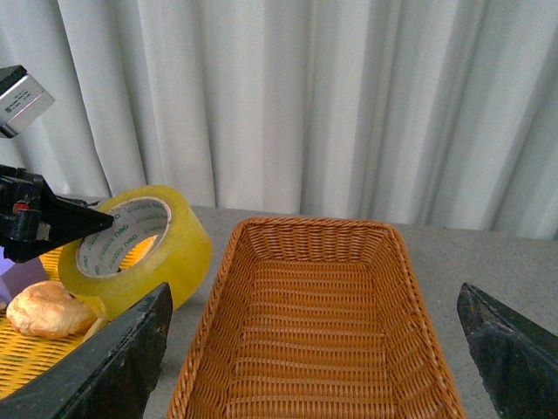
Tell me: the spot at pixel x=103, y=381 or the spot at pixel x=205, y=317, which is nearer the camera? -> the spot at pixel x=103, y=381
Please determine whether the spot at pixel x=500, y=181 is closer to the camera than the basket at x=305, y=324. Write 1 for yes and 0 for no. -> 0
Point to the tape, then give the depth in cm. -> x=166, y=253, 27cm
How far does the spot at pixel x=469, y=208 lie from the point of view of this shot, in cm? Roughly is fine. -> approximately 63cm
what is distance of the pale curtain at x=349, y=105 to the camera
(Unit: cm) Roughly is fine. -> approximately 56cm
